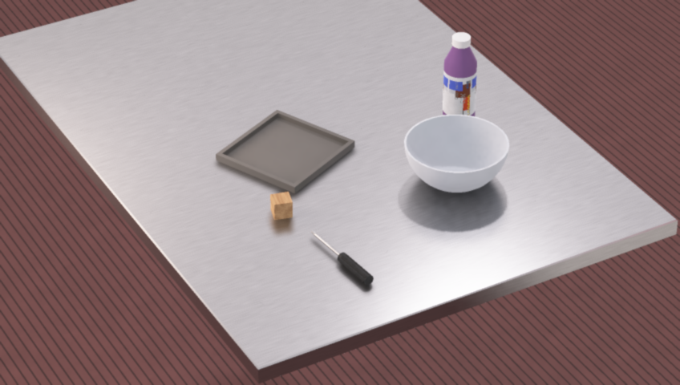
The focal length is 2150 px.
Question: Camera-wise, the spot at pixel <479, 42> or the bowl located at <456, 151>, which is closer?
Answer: bowl located at <456, 151>

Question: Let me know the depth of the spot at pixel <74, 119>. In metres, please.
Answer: 3.57

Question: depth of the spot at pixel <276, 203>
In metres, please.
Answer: 3.32

